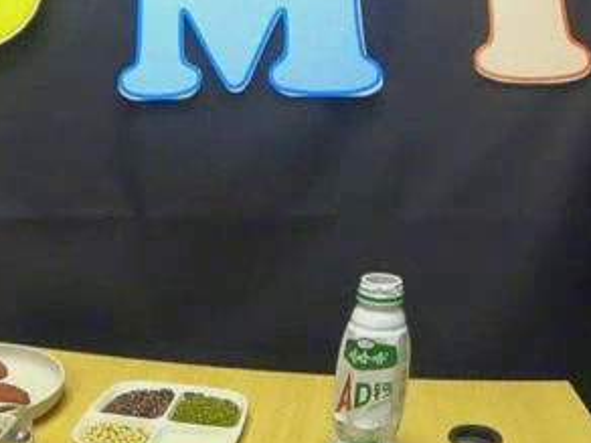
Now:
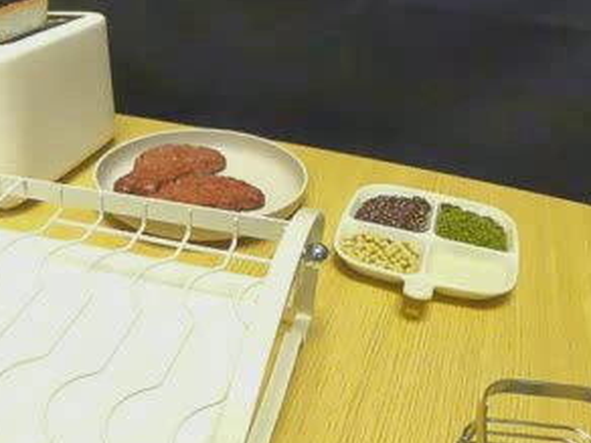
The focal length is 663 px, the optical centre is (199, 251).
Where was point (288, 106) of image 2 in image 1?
[70, 317]
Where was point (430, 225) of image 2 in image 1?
[167, 411]
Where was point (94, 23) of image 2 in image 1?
out of view
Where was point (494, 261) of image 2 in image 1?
[219, 436]
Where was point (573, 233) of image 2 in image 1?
[313, 404]
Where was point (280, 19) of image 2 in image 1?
[59, 235]
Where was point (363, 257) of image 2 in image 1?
[97, 442]
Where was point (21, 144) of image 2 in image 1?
out of view
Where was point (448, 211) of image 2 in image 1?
[189, 398]
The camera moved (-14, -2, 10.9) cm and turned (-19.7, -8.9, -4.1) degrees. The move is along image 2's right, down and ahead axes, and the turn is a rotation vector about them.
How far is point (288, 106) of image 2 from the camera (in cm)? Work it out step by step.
Same point in image 1: (70, 317)
Lens distortion: too large to triangulate
Depth ≈ 82.4 cm
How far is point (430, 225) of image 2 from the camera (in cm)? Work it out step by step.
Same point in image 1: (167, 411)
Lens distortion: too large to triangulate
Depth ≈ 55.4 cm
